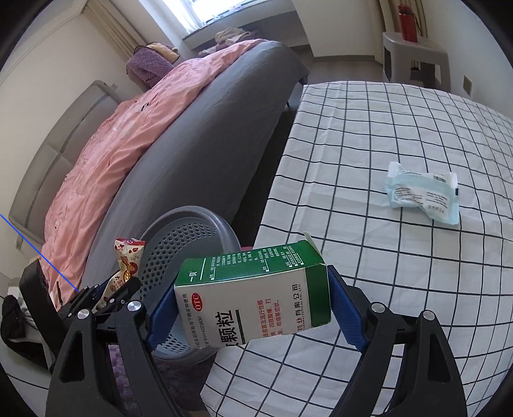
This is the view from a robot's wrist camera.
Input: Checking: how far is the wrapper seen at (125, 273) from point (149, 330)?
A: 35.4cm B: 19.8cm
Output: B
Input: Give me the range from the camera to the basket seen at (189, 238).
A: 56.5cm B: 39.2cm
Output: B
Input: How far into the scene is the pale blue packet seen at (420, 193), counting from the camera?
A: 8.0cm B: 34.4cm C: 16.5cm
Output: C
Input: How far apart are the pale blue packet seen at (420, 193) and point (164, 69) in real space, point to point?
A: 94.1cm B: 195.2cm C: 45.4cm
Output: B
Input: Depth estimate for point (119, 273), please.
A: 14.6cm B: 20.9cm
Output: B
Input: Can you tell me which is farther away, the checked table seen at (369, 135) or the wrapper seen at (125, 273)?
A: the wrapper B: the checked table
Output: B
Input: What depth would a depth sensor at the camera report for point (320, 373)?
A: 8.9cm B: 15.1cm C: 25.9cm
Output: B
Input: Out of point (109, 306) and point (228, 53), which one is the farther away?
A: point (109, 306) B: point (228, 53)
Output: B
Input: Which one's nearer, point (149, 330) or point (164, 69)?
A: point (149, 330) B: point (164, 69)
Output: A
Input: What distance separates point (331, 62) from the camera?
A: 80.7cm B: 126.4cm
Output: B
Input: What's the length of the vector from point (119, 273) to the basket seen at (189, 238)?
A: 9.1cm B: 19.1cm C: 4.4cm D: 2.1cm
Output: B
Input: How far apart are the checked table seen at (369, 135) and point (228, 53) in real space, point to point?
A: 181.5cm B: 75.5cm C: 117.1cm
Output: B
